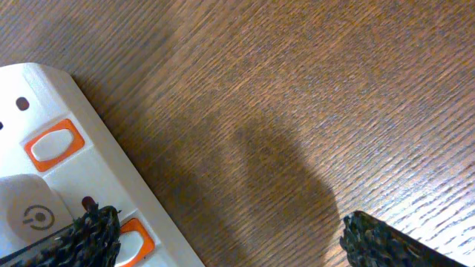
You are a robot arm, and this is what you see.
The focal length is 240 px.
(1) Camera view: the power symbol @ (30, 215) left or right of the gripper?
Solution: Left.
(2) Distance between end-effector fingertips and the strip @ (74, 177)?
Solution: About 70 millimeters.
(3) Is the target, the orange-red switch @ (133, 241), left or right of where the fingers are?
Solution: Left.
